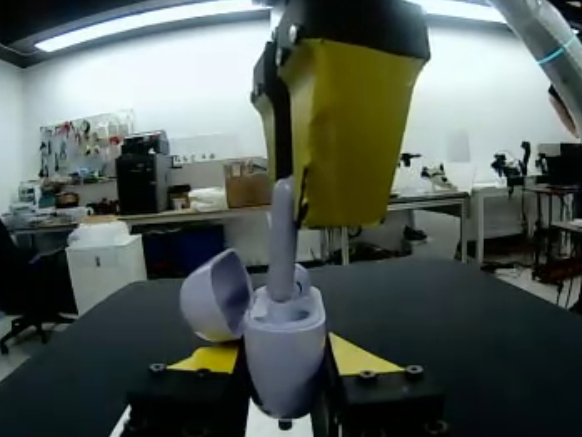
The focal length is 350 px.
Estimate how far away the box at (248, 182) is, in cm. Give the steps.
True size ≈ 32.0 cm
Edge pixels: (247, 160), (250, 205)
Size in pixels = √((250 - 247)² + (205 - 160)²) = 45 px
Distance from the camera = focal length × true size / size in pixels = 350 × 32.0 / 45 = 248.9 cm
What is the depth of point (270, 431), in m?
0.226
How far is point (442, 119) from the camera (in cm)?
311.9
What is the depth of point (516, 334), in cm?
32.5
